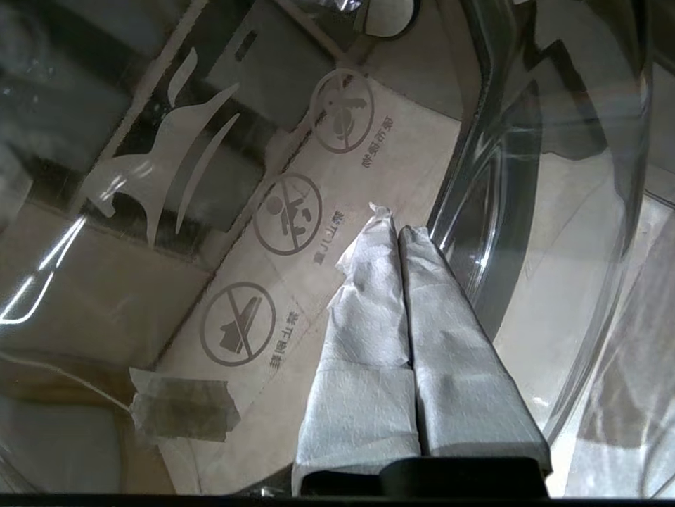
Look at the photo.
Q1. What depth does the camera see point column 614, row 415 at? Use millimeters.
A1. 598 millimeters

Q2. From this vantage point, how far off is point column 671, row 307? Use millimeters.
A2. 593 millimeters

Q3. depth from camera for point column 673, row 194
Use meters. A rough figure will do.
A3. 0.56 meters

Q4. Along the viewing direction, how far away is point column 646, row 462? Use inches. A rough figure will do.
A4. 22 inches

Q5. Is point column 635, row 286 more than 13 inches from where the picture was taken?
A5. yes

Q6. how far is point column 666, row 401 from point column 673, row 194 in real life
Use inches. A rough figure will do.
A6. 10 inches

